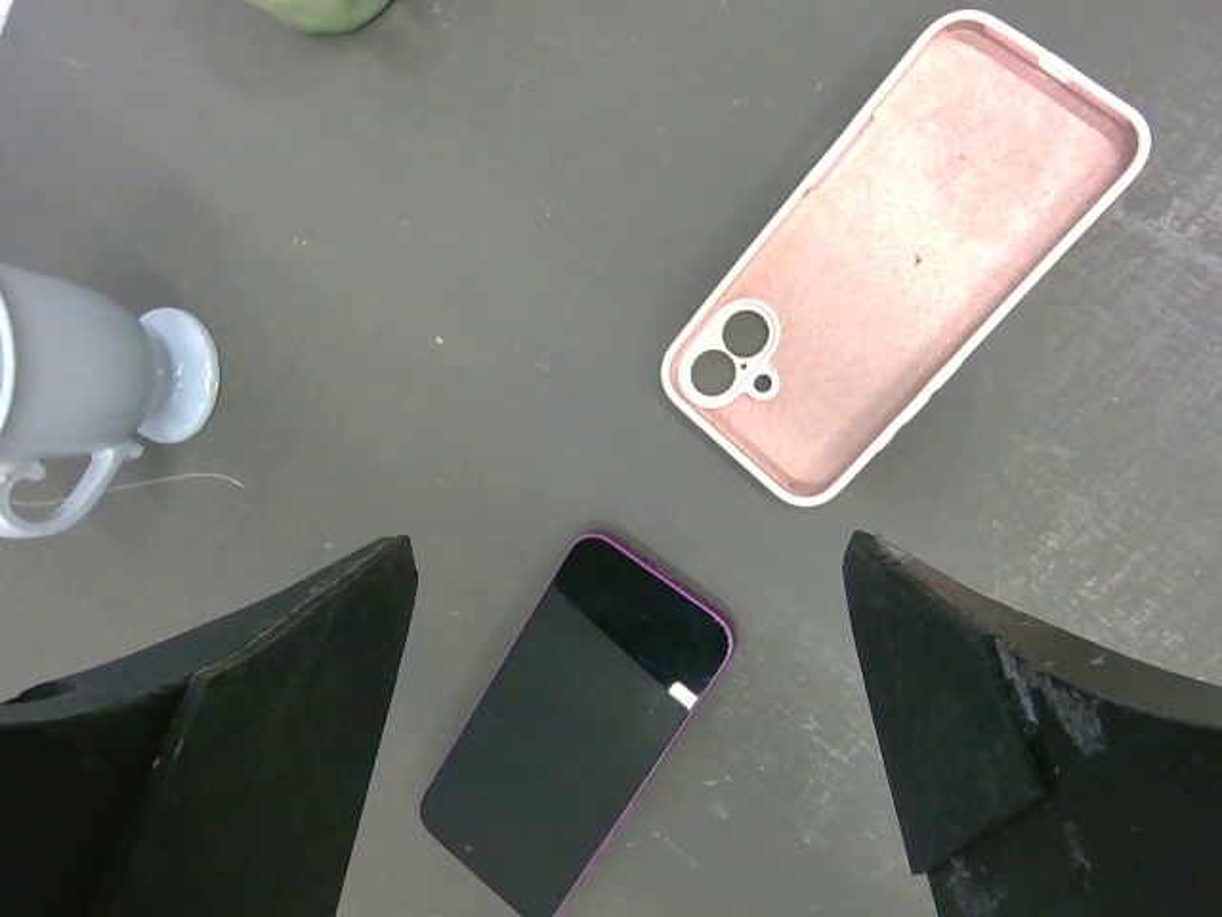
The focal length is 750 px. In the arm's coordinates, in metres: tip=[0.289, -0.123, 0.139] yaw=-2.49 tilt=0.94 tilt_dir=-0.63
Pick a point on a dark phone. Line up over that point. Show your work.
Dark phone: at (608, 667)
Going straight down, the gripper lands at: (759, 518)
Error right in the image ≈ -0.055 m
Error up in the image ≈ -0.055 m
Image right, in the arm's axes = (cos(yaw), sin(yaw)) = (cos(-2.49), sin(-2.49)) = (-0.795, -0.606)
Image up, in the arm's axes = (-sin(yaw), cos(yaw)) = (0.606, -0.795)
Move = error right · image right + error up · image up = -0.055 · (-0.795, -0.606) + (-0.055) · (0.606, -0.795) = (0.010, 0.077) m
New position = tip + move = (0.289, -0.123) + (0.010, 0.077) = (0.299, -0.046) m
Distance to move = √(0.010² + 0.077²) = 0.078 m
Already lined up (within 0.02 m)? 0.078 ≥ 0.02, so no
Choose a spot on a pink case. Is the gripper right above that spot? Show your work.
Pink case: at (986, 151)
Going straight down, the gripper lands at: (759, 518)
Error right in the image ≈ 0.073 m
Error up in the image ≈ 0.115 m
Image right, in the arm's axes = (cos(yaw), sin(yaw)) = (cos(-2.49), sin(-2.49)) = (-0.795, -0.606)
Image up, in the arm's axes = (-sin(yaw), cos(yaw)) = (0.606, -0.795)
Move = error right · image right + error up · image up = 0.073 · (-0.795, -0.606) + 0.115 · (0.606, -0.795) = (0.012, -0.136) m
New position = tip + move = (0.289, -0.123) + (0.012, -0.136) = (0.301, -0.259) m
Distance to move = √(0.012² + (-0.136)²) = 0.137 m
Lined up (within 0.02 m)? 0.137 ≥ 0.02, so no
